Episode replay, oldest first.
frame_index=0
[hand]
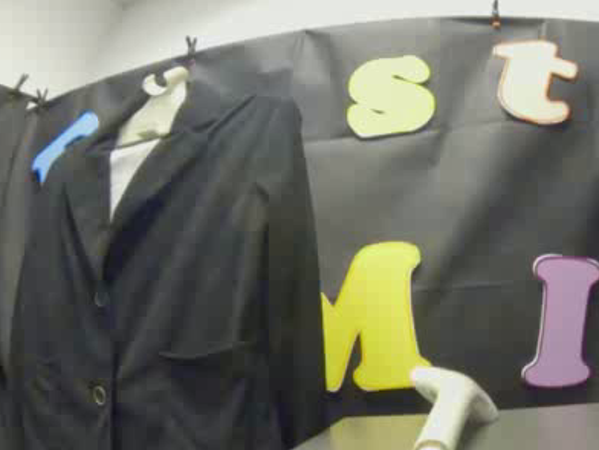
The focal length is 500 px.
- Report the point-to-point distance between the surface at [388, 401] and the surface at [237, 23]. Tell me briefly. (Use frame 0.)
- It comes to 1266 millimetres.
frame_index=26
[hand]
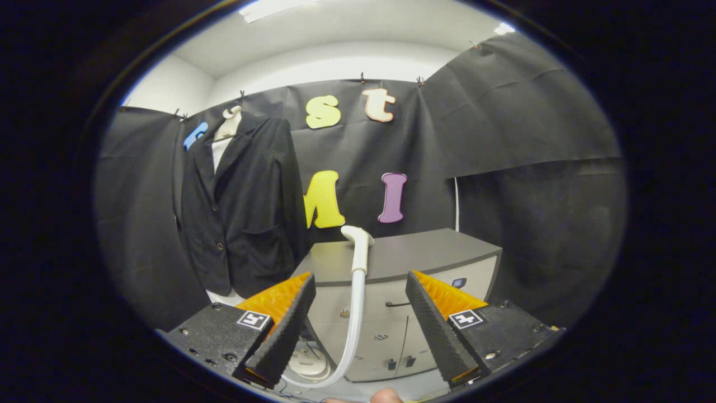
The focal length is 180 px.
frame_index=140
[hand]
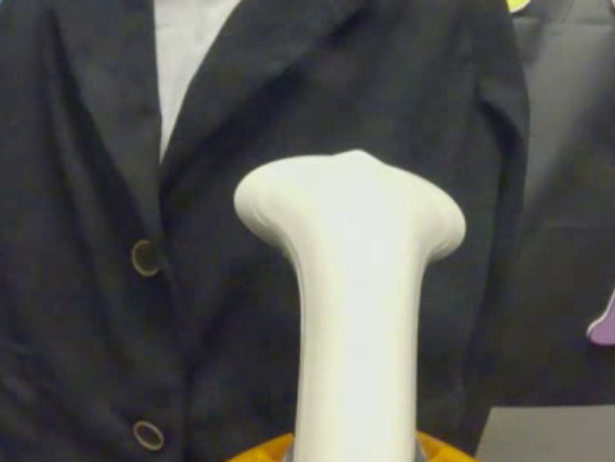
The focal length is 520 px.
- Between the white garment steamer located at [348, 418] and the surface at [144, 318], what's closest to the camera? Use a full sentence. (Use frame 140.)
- The white garment steamer located at [348, 418] is nearer the lens.
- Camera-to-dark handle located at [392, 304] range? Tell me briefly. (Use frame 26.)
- Depth: 362 millimetres.
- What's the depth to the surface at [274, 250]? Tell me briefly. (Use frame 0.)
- Maybe 562 millimetres.
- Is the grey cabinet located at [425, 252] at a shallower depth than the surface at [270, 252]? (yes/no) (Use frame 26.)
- No
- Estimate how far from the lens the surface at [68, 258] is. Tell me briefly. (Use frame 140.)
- About 303 millimetres from the camera.
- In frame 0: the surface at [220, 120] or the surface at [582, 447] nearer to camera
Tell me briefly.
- It's the surface at [582, 447].
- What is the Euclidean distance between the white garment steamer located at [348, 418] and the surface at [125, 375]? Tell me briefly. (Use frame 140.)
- My estimate is 222 millimetres.
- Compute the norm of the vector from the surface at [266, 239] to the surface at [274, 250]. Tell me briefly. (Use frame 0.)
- It's about 16 millimetres.
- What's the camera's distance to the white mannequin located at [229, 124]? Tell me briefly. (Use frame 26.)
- 425 millimetres or so.
